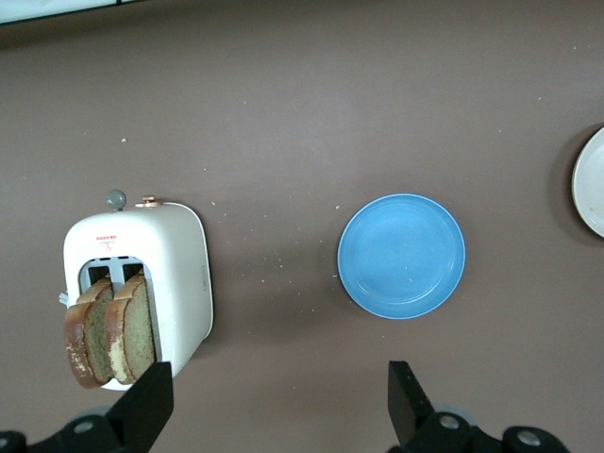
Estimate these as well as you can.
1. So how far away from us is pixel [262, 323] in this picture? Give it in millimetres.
Approximately 605mm.
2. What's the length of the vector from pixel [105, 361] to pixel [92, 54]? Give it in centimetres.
Approximately 44.9cm.
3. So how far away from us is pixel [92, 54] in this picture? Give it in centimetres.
Approximately 54.9cm.
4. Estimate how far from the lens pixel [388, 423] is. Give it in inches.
Approximately 24.8in.
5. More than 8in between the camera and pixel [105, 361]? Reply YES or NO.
YES.
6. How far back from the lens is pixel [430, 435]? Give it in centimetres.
Approximately 9.9cm.
